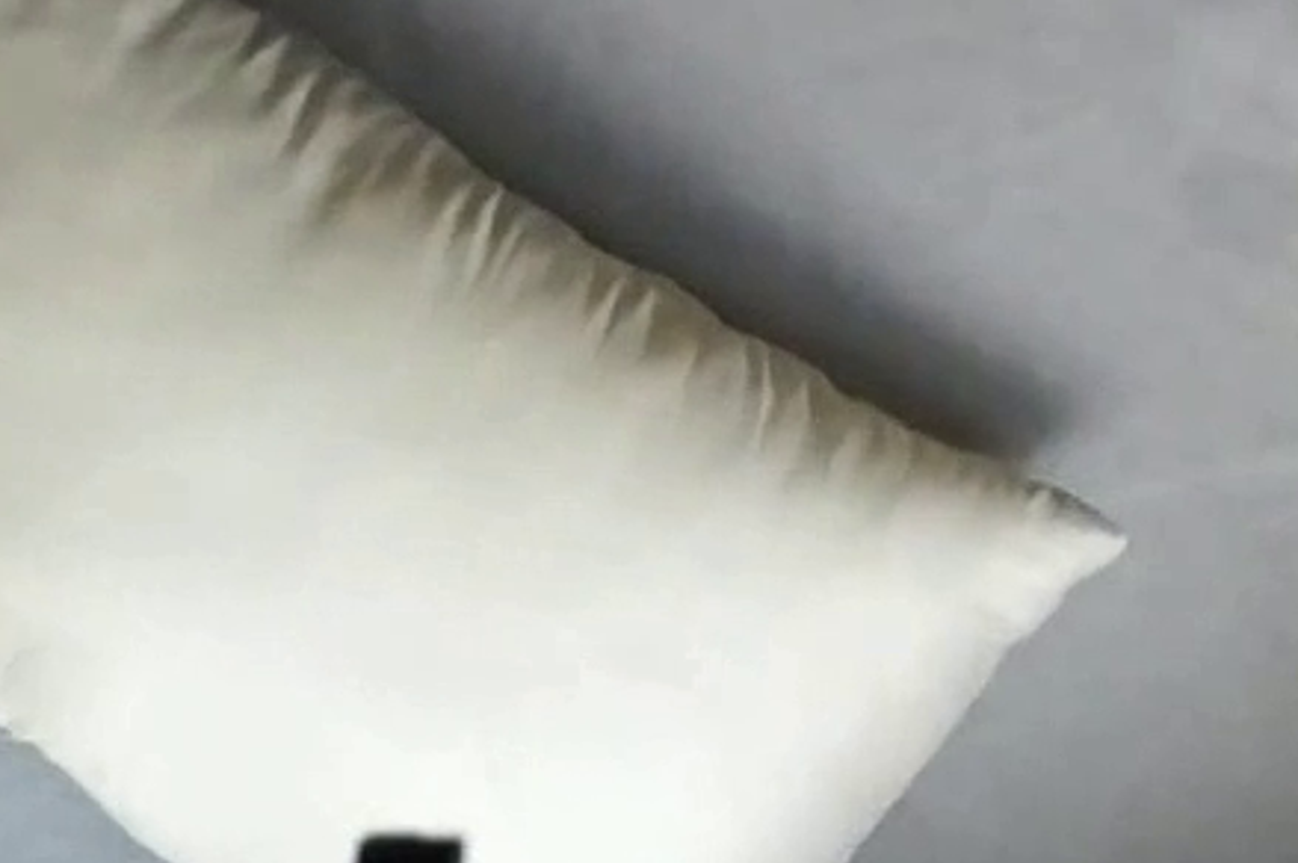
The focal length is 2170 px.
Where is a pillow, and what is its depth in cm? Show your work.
Location: (347, 403)
Edges: (112, 817), (517, 192)
Apparent size = sqrt((517 - 112)^2 + (817 - 192)^2) = 745 px
Actual size ≈ 22.8 cm
Distance = focal length * actual size / apparent size = 2170 * 22.8 / 745 = 66.4 cm
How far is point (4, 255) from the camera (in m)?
0.63
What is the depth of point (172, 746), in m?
0.65
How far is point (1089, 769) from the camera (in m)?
0.79
